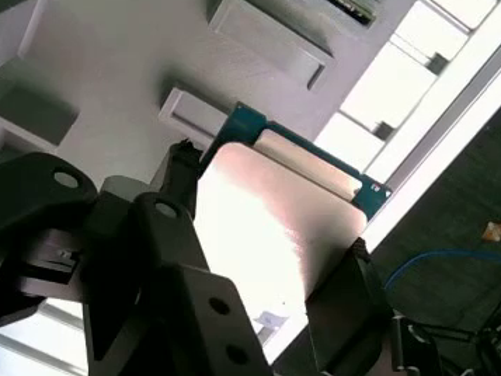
Input: Determine whether the grey fixture block at [237, 20] is wider than 4 centimetres. Reply YES or NO.
Output: NO
Input: Estimate the actual length of the grey fixture block at [237, 20]. Tell me briefly.
Output: close to 6 centimetres
